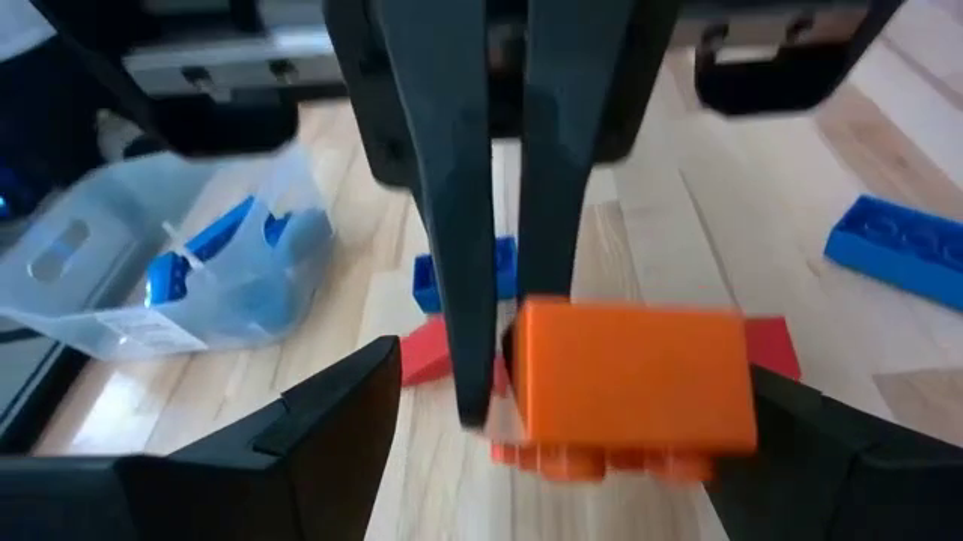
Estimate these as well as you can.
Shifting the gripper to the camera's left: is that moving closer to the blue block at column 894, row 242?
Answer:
No.
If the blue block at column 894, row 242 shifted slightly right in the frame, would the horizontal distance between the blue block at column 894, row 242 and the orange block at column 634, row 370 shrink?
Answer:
No.
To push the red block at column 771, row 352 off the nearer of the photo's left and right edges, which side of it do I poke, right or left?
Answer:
Left.
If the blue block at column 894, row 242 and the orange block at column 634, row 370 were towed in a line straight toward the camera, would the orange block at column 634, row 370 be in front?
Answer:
Yes.
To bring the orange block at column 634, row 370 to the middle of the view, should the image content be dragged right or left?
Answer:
Left.
